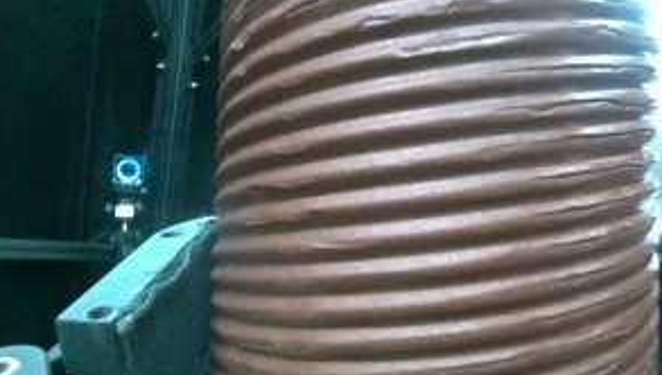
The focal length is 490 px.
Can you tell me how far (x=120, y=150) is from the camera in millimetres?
1257

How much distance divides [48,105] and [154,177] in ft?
1.005

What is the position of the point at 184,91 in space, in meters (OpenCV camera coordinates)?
(-0.381, -0.251, 1.355)

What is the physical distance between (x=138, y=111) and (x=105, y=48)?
0.169m

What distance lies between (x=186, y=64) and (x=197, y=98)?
0.300ft

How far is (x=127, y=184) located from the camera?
1.238m

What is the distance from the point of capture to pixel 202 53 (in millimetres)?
1366

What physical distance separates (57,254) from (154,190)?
0.287 metres

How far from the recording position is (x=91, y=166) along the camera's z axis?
3.863 feet

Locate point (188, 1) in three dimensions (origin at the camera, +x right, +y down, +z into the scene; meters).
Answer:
(-0.362, -0.480, 1.339)

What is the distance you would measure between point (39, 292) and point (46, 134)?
0.327 m

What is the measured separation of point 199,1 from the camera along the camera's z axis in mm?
1378

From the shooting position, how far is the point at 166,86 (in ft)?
4.390

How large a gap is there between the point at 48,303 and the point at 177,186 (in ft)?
1.326

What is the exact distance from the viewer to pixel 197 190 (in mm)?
1374

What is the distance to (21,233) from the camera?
1032 millimetres

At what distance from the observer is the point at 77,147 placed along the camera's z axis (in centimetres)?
114.1

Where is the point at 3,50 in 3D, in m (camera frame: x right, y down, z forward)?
(-0.594, -0.248, 0.974)
